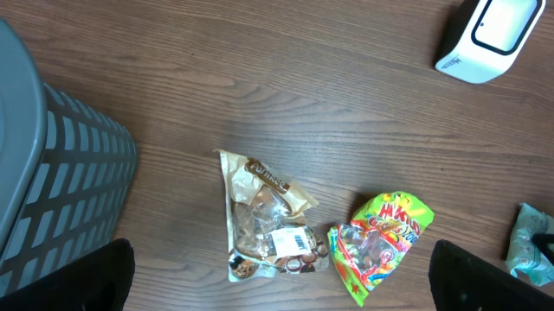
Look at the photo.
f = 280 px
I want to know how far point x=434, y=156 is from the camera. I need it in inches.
about 17.9 in

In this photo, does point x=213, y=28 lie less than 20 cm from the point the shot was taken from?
nope

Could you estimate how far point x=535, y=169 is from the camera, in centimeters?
about 47.3 cm

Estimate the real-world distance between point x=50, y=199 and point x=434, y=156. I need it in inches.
about 19.3 in

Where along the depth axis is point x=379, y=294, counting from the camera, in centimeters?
about 44.3 cm

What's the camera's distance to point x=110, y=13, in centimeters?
about 41.0 cm

